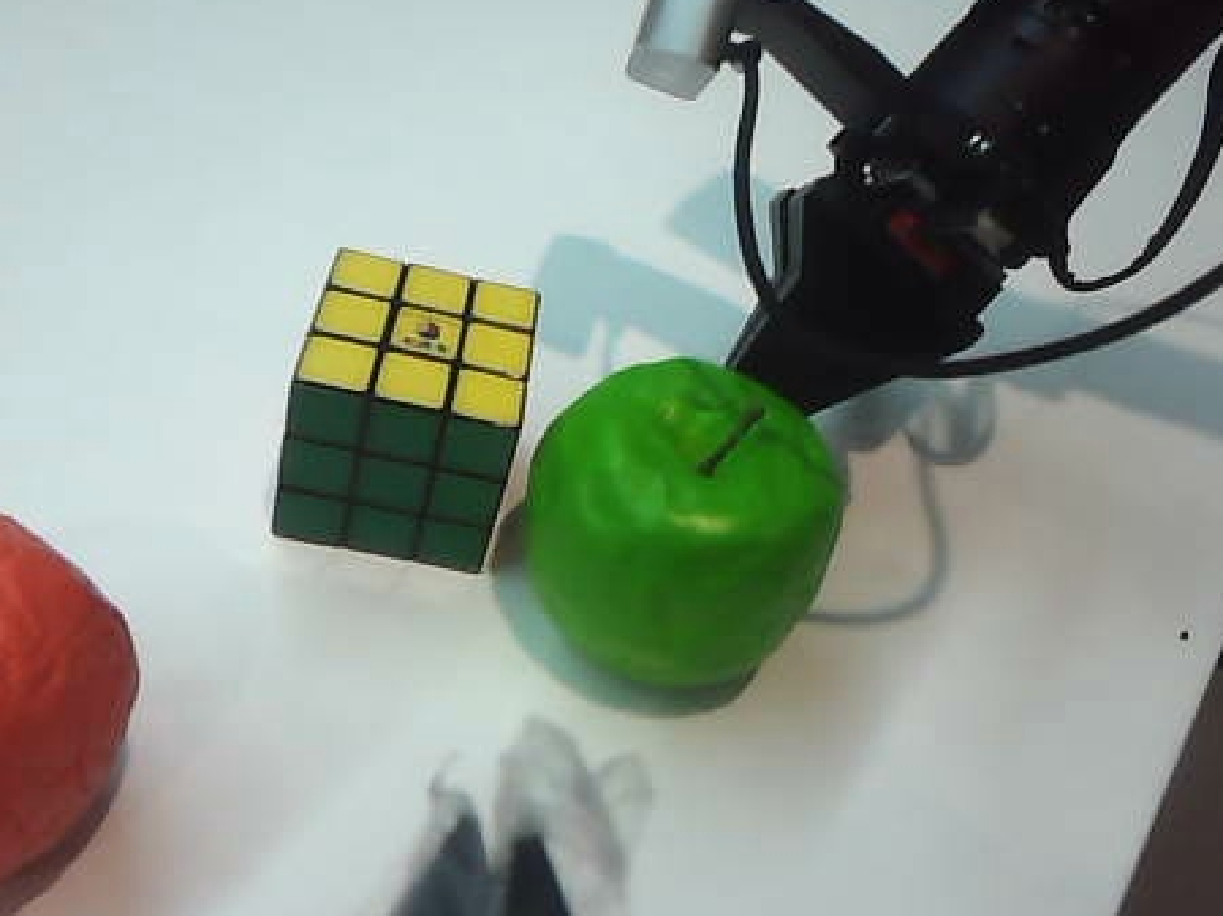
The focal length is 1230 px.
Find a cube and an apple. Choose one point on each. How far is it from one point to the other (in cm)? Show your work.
Cube: pixel (409, 381), depth: about 30.3 cm
Apple: pixel (686, 496), depth: about 28.7 cm
Offset in the image plane: about 7.2 cm
Depth offset = 30.3 - 28.7 = 1.6 cm
Total distance = sqrt(offset in the image plane^2 + depth offset^2) = sqrt(7.2^2 + 1.6^2) = 7.4 cm
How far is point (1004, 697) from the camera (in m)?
0.354
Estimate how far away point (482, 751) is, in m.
0.299
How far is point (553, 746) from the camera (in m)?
0.305
